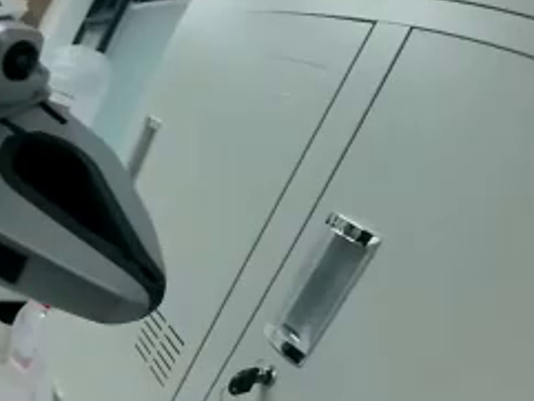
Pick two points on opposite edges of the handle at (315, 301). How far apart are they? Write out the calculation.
Physical size: about 11.2 cm
Endpoints: (286, 357), (358, 222)
Apparent size = sqrt((358 - 286)^2 + (357 - 222)^2) = 153 px
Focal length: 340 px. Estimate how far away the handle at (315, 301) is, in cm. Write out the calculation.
Depth = focal length * physical size / apparent size = 340 * 11.2 / 153 = 24.9 cm
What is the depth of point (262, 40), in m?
0.300
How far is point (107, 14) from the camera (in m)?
2.740
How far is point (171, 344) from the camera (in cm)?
33.2
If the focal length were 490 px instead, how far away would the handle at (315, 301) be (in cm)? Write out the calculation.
Depth = focal length * physical size / apparent size = 490 * 11.2 / 153 = 35.9 cm
